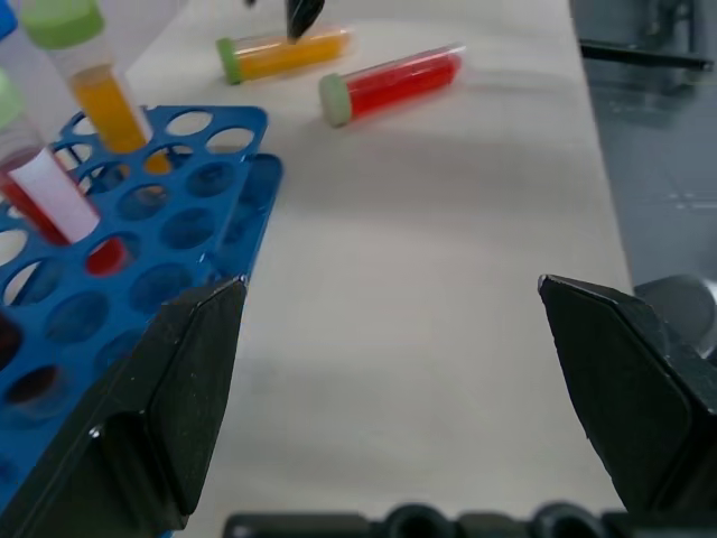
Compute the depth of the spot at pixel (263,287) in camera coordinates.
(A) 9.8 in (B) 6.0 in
A
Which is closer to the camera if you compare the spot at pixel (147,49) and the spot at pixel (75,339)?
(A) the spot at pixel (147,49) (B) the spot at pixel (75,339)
B
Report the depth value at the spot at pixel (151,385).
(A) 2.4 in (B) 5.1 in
A
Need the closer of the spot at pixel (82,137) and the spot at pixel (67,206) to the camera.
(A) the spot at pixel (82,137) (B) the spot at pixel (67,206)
B
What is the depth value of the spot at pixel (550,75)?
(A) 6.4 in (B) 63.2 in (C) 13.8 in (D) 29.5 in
C
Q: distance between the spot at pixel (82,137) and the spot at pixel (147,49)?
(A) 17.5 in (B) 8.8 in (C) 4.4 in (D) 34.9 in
B
